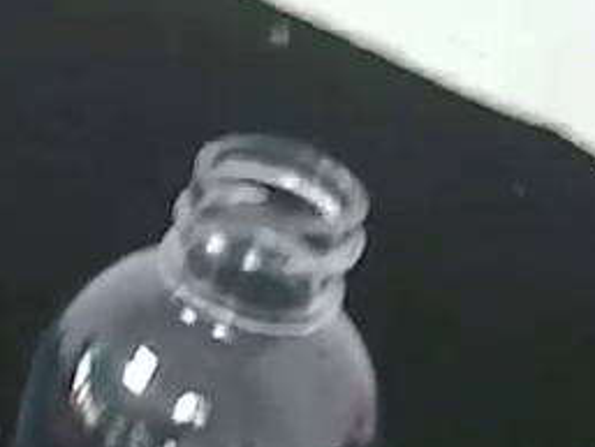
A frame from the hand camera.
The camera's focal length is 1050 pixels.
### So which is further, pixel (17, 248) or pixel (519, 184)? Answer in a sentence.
Pixel (519, 184) is the more distant one.

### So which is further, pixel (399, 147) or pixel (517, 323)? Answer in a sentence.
Pixel (399, 147) is the more distant one.

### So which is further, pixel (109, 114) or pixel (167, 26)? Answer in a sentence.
Pixel (167, 26) is the more distant one.

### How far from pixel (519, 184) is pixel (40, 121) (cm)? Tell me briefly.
Roughly 16.2 centimetres.

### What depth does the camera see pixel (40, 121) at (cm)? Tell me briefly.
33.8 centimetres from the camera.

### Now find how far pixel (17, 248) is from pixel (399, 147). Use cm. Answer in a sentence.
It comes to 14.9 centimetres.

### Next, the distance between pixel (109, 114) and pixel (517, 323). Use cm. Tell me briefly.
Somewhere around 14.6 centimetres.

